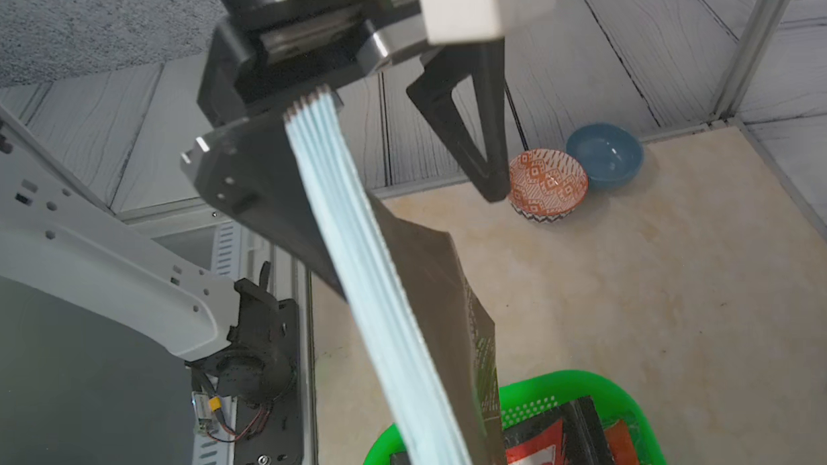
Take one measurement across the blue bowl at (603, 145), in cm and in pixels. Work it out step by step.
Actual size ≈ 10.8 cm
Edges: (587, 125), (628, 182)
Size in the image = √((628 - 587)² + (182 - 125)²) = 70 px
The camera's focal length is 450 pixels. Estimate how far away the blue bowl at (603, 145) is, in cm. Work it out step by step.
Depth = focal length · actual size / size in the image = 450 · 10.8 / 70 = 69.4 cm
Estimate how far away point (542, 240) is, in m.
0.62
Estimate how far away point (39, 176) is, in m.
0.28
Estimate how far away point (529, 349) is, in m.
0.54
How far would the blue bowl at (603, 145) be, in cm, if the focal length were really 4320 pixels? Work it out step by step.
Depth = focal length · actual size / size in the image = 4320 · 10.8 / 70 = 666.5 cm
